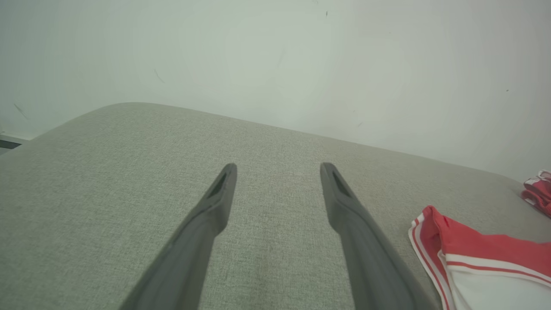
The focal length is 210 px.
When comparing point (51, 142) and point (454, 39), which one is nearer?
point (51, 142)

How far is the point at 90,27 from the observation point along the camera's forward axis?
48.1cm

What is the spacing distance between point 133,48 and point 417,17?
0.705 meters

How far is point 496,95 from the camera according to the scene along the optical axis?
57.0 cm

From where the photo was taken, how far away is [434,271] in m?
0.205

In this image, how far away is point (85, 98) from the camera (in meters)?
0.571

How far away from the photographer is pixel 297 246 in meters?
0.204

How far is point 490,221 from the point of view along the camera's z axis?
30.6cm

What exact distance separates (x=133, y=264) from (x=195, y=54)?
516 millimetres

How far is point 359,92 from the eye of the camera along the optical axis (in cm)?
57.1

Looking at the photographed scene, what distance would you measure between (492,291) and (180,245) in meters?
0.298

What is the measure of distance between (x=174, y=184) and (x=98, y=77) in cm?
54.4

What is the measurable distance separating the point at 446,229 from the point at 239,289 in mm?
213

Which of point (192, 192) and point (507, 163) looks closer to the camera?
point (192, 192)

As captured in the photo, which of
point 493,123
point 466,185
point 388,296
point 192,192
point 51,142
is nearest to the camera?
point 388,296

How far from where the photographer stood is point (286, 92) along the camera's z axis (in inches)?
22.46

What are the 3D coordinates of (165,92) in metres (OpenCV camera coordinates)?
(-0.307, -0.200, 0.569)

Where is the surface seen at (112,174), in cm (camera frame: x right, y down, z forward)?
(-19.2, 1.2, 23.7)

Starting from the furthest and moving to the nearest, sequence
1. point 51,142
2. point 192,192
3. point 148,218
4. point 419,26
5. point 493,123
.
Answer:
point 493,123, point 419,26, point 51,142, point 192,192, point 148,218

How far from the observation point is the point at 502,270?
200 millimetres

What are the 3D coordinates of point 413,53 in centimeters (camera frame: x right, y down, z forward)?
(35.1, -28.7, 51.9)

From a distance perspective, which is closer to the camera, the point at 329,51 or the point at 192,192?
the point at 192,192

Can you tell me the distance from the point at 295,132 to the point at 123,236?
330 mm
